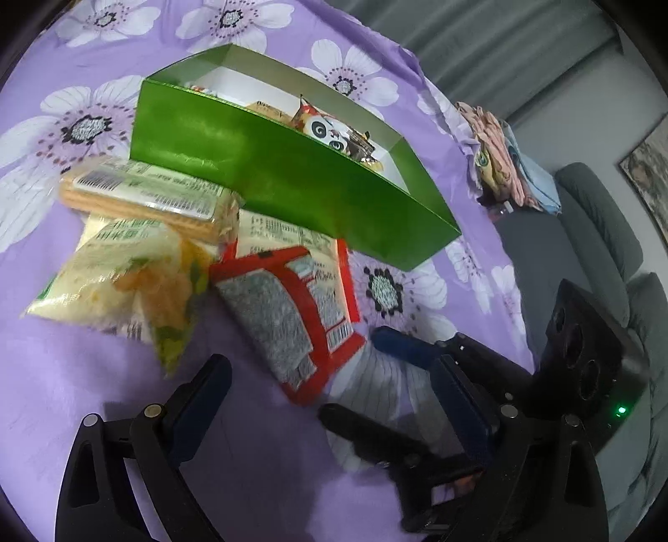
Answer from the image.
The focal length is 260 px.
Q: What's the camera depth reading for the panda-print packet located at (328,130)?
A: 16.7 cm
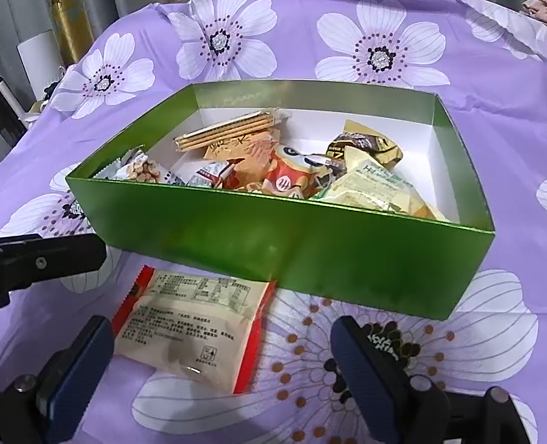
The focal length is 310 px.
Q: What's the camera depth reading for the surface at (114,305)?
A: 18.2 cm
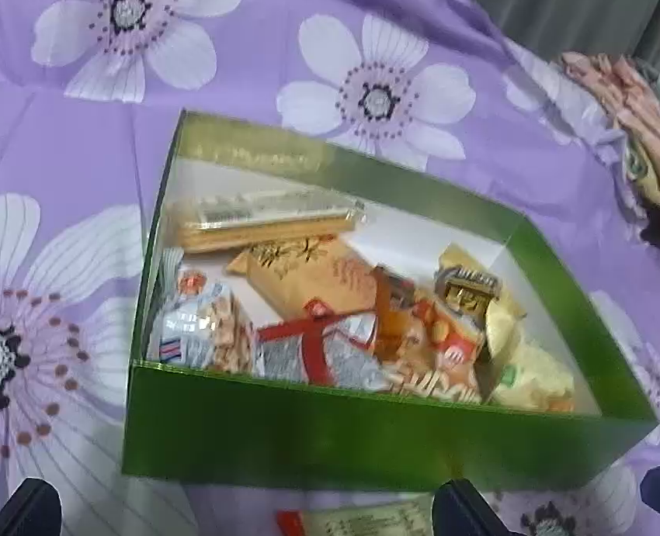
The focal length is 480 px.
Q: What's the camera depth reading for the surface at (257,214)?
A: 25.5 cm
